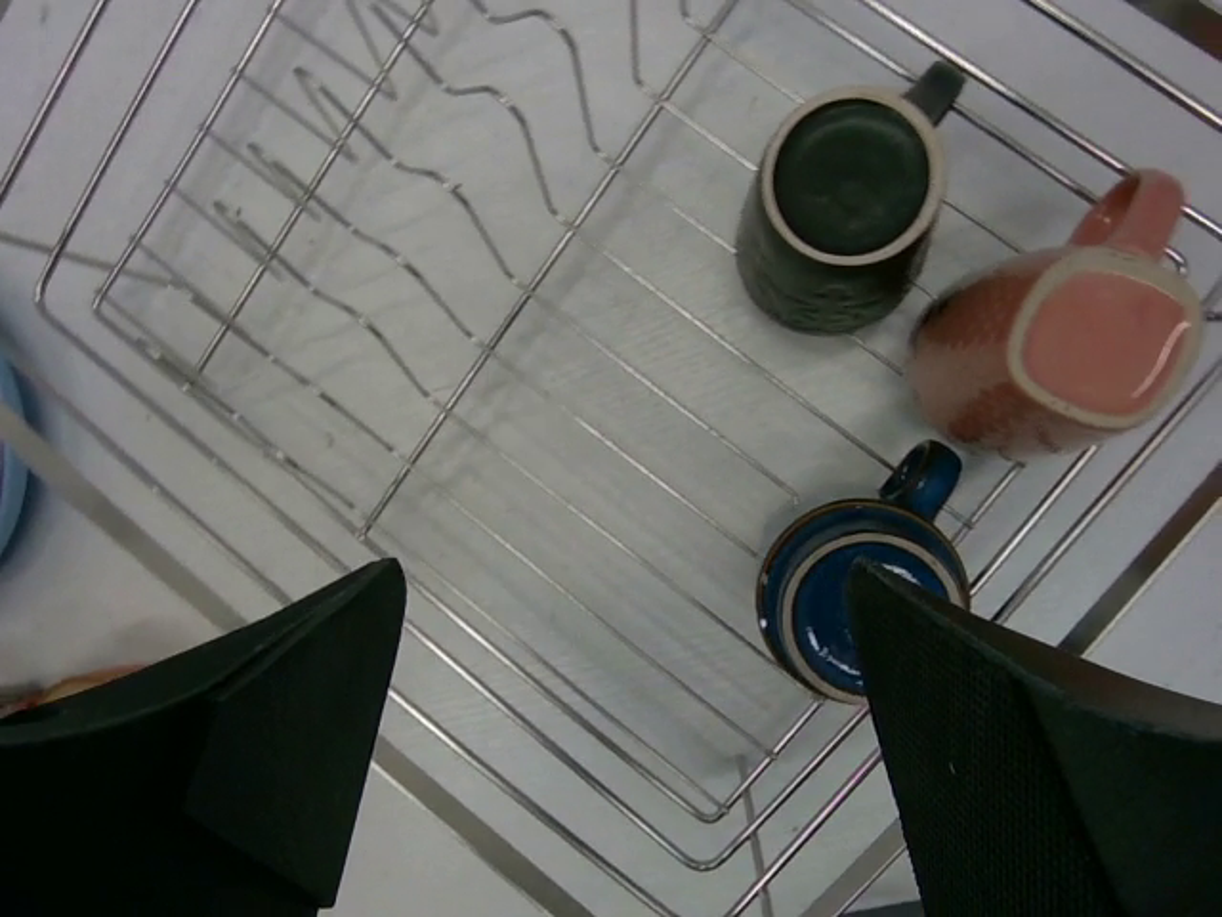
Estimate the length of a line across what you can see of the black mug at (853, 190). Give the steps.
Physical size ≈ 4.9 cm
Edges: (762, 162), (937, 217)
Size in the image = √((937 - 762)² + (217 - 162)²) = 183 px
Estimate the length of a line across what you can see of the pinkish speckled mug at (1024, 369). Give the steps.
Physical size ≈ 8.3 cm
Edges: (935, 427), (1174, 273)
Size in the image = √((1174 - 935)² + (427 - 273)²) = 284 px
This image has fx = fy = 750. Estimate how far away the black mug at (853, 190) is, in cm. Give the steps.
Distance from the camera = focal length · physical size / size in the image = 750 · 4.9 / 183 = 20.1 cm
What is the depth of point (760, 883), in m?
0.256
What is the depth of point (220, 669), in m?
0.089
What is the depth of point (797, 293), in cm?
23.6
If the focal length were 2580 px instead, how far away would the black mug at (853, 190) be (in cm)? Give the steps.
Distance from the camera = focal length · physical size / size in the image = 2580 · 4.9 / 183 = 69.1 cm
